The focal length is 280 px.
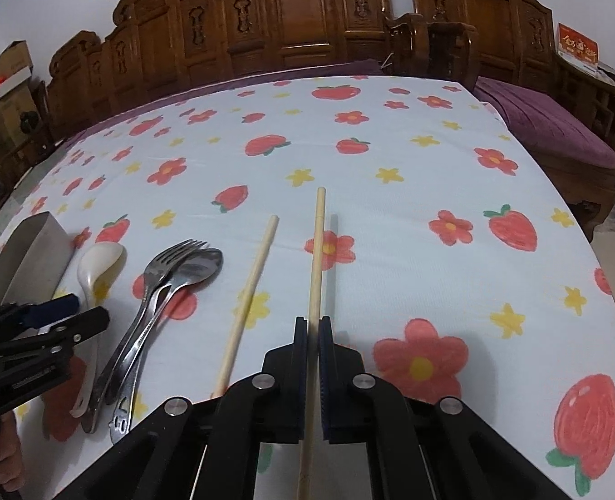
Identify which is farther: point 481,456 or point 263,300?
point 263,300

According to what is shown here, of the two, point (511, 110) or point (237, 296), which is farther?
point (511, 110)

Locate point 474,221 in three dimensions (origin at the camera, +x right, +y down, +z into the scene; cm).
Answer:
(13.2, -2.3, 19.3)

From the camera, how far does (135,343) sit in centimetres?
15.8

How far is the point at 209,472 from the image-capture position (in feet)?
0.140

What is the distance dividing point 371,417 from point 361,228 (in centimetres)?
15.1

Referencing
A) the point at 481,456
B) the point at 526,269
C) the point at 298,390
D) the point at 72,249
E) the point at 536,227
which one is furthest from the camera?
the point at 72,249

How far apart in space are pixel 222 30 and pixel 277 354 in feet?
4.289

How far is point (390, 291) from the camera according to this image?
16.5 cm

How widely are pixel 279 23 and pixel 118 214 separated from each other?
1.060 m

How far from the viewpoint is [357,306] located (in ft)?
0.531

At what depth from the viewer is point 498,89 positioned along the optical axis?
0.653 m

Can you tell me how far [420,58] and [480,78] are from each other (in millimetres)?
543

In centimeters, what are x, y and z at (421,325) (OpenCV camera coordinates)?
(6.6, 4.3, 14.8)

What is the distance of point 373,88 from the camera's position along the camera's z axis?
1.326ft

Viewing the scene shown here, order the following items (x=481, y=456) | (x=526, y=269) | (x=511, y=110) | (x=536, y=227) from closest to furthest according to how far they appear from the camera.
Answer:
(x=481, y=456), (x=526, y=269), (x=536, y=227), (x=511, y=110)

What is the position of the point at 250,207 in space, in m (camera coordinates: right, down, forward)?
(-0.048, -0.036, 0.233)

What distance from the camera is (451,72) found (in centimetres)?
57.8

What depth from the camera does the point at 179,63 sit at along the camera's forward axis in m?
0.978

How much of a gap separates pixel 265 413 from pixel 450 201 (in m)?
0.211

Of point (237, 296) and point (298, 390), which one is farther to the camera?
point (237, 296)

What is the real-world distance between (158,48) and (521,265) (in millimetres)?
1516

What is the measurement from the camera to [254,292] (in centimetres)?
17.7
